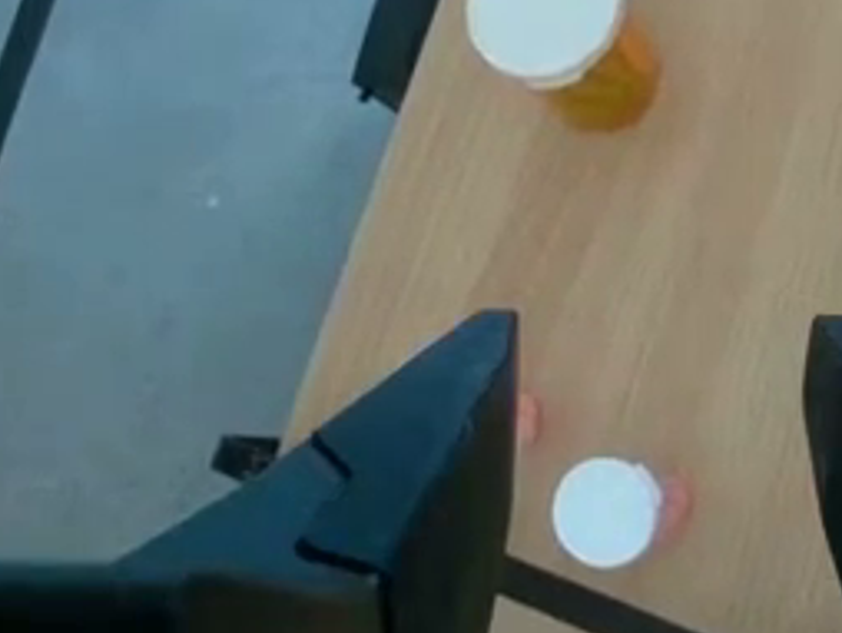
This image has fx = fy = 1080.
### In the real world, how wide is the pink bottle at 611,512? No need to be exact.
3 centimeters or so.

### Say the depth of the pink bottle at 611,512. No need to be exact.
Maybe 27 centimeters.

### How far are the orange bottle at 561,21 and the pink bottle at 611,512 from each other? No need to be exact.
Estimated: 13 centimeters.

